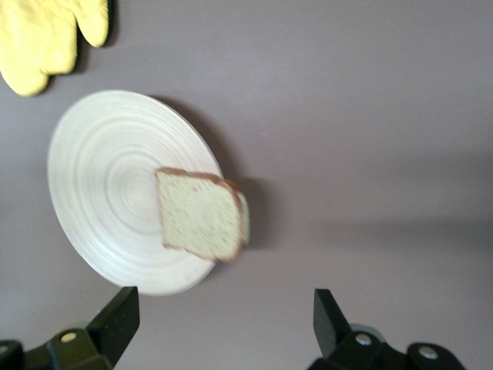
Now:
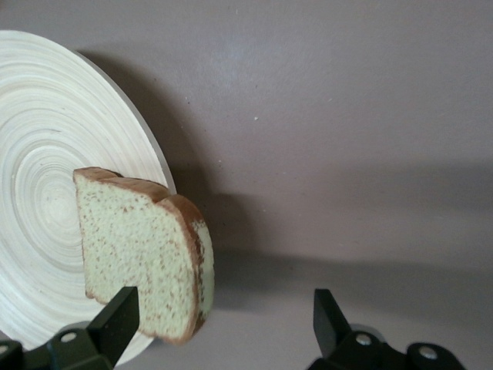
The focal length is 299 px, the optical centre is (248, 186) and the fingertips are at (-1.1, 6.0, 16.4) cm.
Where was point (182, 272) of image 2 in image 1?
[233, 219]
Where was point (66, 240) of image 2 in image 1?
[144, 215]
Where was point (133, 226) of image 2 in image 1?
[201, 198]
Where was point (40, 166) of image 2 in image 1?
[126, 168]
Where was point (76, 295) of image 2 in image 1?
[153, 249]
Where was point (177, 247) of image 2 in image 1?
[229, 206]
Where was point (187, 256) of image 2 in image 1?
[236, 210]
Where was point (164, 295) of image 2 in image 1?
[221, 234]
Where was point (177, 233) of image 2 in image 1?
[229, 199]
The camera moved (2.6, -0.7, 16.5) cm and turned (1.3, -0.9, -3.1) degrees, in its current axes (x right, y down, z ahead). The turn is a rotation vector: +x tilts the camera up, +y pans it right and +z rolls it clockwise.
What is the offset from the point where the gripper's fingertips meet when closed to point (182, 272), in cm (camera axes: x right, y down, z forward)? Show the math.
Match in image 1: (233, 219)
Lens distortion: small
Without the rotation = (233, 219) rotated by (-1.3, 0.9, 3.1) degrees = (236, 225)
Disparity in x = 236 - 182 = 54 px
Pixels from centre = 236 - 248 = -12 px
Depth = (focal length * move right - pixels from centre * move ahead) / disparity = (299 * 2.6 - (-12) * 16.5) / 54 = (777.4 - (-198)) / 54 = 975.4 / 54 = 18.1 cm
Right of the camera = (x - centre x) * depth / focal length = (182 - 248) * 18.1 / 299 = -4.0 cm
Down from the camera = (y - centre y) * depth / focal length = (272 - 186) * 18.1 / 299 = 5.2 cm
From the fingertips = (right, down, depth) - fingertips = (-4.0, 5.2, 18.1) - (-1.1, 6.0, 16.4) = (-2.9, -0.8, 1.7) cm
Would closing now pinch that exact spot? no
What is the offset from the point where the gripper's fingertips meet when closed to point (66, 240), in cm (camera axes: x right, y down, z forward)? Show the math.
Match in image 1: (144, 215)
Lens distortion: small
Without the rotation = (144, 215) rotated by (-1.3, 0.9, 3.1) degrees = (147, 216)
Disparity in x = 147 - 66 = 81 px
Pixels from centre = 147 - 248 = -101 px
Depth = (focal length * move right - pixels from centre * move ahead) / disparity = (299 * 2.6 - (-101) * 16.5) / 81 = (777.4 - (-1666.5)) / 81 = 2443.9 / 81 = 30.2 cm
Right of the camera ≈ -18.6 cm
Down from the camera ≈ 5.5 cm
From the fingertips = (right, down, depth) - fingertips = (-18.6, 5.5, 30.2) - (-1.1, 6.0, 16.4) = (-17.5, -0.5, 13.8) cm
Would closing now pinch that exact spot? no
